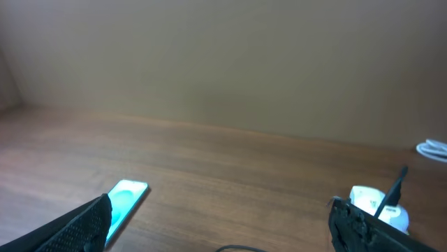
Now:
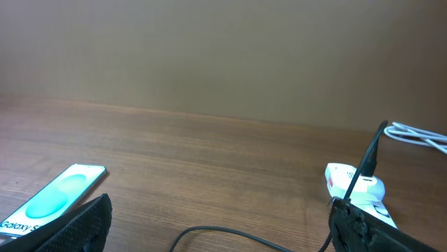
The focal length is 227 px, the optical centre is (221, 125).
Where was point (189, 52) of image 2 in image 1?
[219, 71]
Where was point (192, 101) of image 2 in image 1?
[221, 116]
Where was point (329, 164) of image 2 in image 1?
[354, 188]
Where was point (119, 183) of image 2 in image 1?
[160, 199]
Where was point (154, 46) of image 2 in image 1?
[187, 66]
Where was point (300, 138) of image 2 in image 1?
[326, 156]
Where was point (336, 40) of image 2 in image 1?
[364, 60]
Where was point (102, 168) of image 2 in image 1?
[145, 184]
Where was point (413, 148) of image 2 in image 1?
[445, 167]
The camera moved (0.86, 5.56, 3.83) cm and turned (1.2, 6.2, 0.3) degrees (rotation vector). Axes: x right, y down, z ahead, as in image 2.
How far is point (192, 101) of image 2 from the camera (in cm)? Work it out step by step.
In image 1: (221, 116)
Lens distortion: small
Without the rotation = (221, 116) rotated by (-1.2, -6.2, -0.3) degrees = (196, 121)
Disparity in y = 121 − 101 = 20 px
Pixels from centre = 121 − 125 = -4 px
Depth = (focal length × move down − pixels from centre × move ahead) / disparity = (227 × 5.56 − (-4) × 3.83) / 20 = (1262.12 − (-15.32)) / 20 = 1277.44 / 20 = 63.9 cm
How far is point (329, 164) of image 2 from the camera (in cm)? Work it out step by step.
In image 1: (354, 188)
Lens distortion: small
Without the rotation = (354, 188) rotated by (-1.2, -6.2, -0.3) degrees = (324, 189)
Disparity in y = 189 − 164 = 25 px
Pixels from centre = 189 − 125 = 64 px
Depth = (focal length × move down − pixels from centre × move ahead) / disparity = (227 × 5.56 − 64 × 3.83) / 25 = (1262.12 − 245.12) / 25 = 1017 / 25 = 40.7 cm
